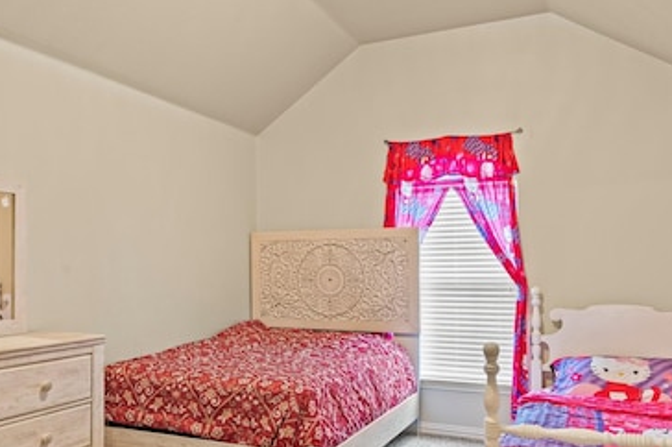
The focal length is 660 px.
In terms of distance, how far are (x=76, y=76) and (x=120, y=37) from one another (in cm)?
33

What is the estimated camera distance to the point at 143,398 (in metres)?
3.26

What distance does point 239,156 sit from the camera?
17.1ft

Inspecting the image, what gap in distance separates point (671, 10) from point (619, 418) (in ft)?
6.67

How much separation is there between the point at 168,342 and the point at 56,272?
1098mm

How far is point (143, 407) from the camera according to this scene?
325 centimetres

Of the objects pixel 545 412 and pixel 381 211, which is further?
pixel 381 211

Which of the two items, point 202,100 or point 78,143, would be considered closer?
point 78,143

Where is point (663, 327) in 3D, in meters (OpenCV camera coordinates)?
(1.99, 0.65, 4.21)

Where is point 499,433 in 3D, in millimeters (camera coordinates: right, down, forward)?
(650, 846, 2670)

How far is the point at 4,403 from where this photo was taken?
249 cm

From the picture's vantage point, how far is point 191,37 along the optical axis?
3920 mm

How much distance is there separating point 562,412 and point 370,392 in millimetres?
1000

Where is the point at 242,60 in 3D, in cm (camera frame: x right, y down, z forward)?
(-63, -109, 443)

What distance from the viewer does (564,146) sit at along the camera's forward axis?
459cm

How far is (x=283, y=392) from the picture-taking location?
3045 mm

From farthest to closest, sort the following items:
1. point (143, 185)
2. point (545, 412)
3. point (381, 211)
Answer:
1. point (381, 211)
2. point (143, 185)
3. point (545, 412)

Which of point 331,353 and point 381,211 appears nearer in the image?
point 331,353

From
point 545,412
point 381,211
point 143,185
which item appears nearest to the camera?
point 545,412

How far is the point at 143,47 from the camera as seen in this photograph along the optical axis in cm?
374

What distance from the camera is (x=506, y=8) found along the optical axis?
4.55 meters

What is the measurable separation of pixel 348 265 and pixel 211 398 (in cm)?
201

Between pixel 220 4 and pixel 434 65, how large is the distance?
1.79 meters
